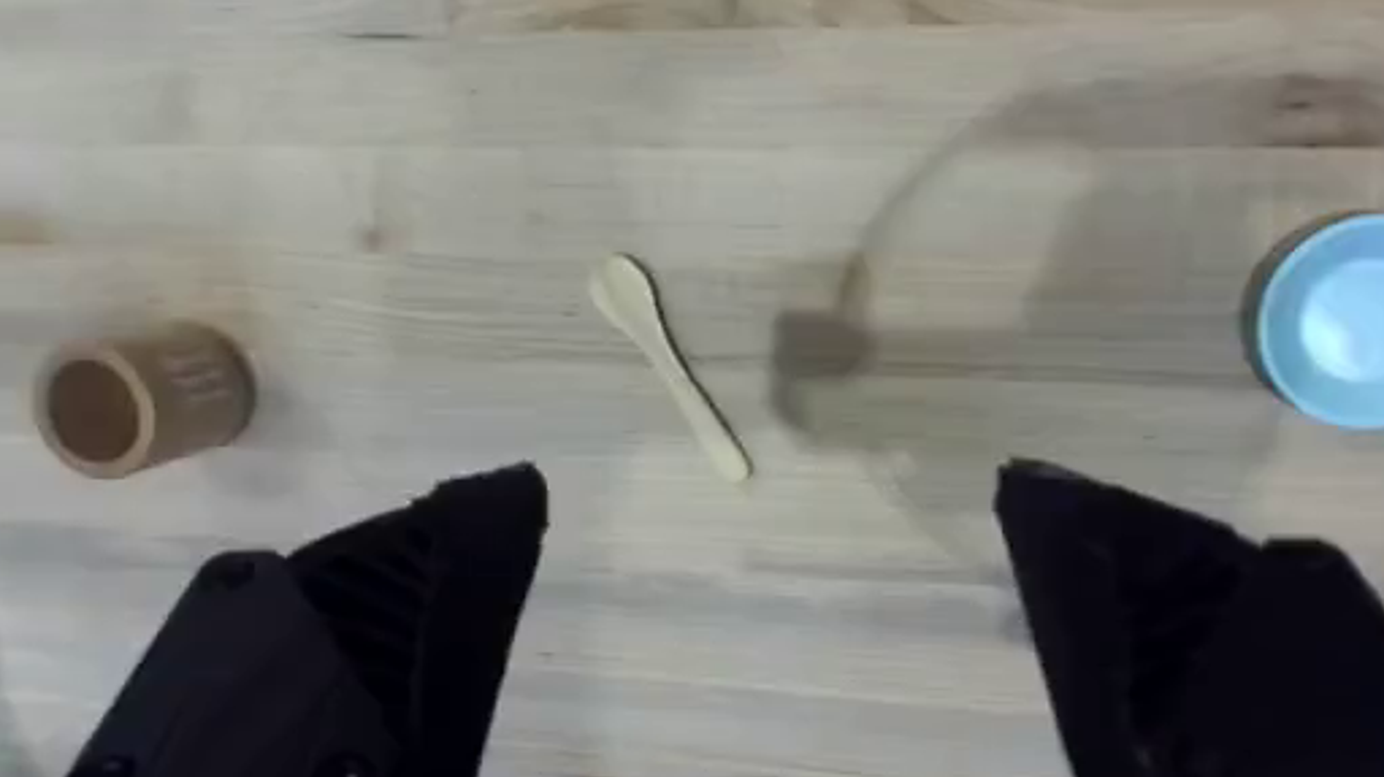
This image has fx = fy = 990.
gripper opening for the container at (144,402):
5.5 centimetres
